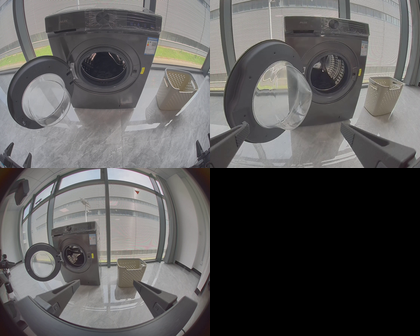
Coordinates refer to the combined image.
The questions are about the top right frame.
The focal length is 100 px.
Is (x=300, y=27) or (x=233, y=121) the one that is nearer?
(x=233, y=121)

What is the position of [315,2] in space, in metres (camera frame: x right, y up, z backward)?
(0.064, 1.003, -0.982)

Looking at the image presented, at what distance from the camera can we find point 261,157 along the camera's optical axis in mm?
502

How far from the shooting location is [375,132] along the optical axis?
0.785 m

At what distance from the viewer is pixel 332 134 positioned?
0.775 m

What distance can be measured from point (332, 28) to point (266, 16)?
0.890 meters

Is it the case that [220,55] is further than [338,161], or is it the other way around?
[220,55]

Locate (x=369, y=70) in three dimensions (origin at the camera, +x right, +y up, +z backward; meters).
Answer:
(0.907, 0.215, -1.557)

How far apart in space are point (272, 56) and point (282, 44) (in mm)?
70

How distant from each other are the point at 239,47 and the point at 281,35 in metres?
0.570

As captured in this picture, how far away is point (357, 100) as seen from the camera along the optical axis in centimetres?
83.9

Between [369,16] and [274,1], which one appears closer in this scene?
[274,1]

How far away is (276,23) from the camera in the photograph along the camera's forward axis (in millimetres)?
971

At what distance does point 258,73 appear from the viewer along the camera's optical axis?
264 mm

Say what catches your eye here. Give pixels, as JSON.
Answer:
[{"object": "dark drum", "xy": [328, 72]}]

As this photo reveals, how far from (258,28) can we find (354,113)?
1.470m

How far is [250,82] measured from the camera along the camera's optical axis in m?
0.241

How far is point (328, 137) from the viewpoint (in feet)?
2.430
